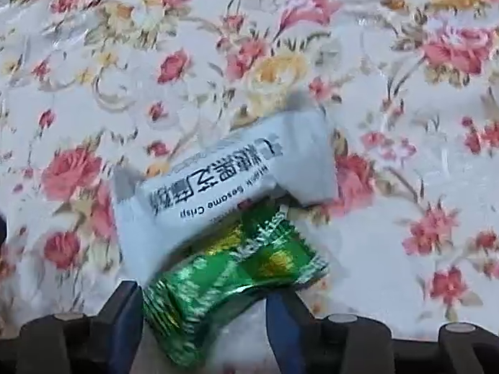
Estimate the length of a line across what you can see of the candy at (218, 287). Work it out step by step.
Real size: about 5.5 cm
Edge pixels: (154, 334), (297, 231)
Size in the image = sqrt((297 - 154)^2 + (334 - 231)^2) = 176 px
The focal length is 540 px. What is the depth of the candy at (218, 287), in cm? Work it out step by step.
Distance = focal length * real size / size in the image = 540 * 5.5 / 176 = 16.9 cm
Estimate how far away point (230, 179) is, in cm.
17.6
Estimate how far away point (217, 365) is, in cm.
16.2
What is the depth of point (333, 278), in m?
0.167
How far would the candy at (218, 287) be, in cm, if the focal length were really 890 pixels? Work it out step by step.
Distance = focal length * real size / size in the image = 890 * 5.5 / 176 = 27.8 cm
